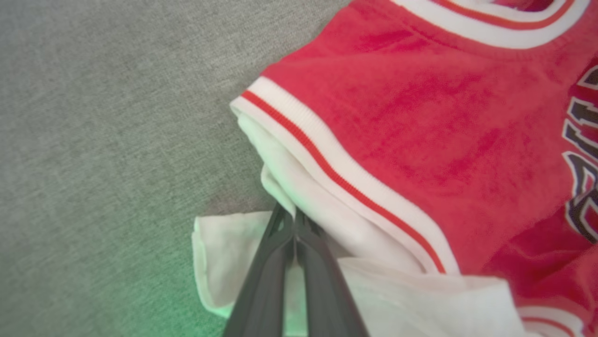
* **distance camera to the spot at pixel <59, 261>:** 9.2 cm
* **the spot at pixel <316, 20> or the spot at pixel <124, 172> farther away:** the spot at pixel <316, 20>
* **the spot at pixel <316, 20> → the spot at pixel <97, 33> length:** 11.0 cm
* **the spot at pixel <97, 33> depth from viewpoint:** 10.8 cm
* **the spot at pixel <99, 56> distance from viewpoint:** 10.7 cm
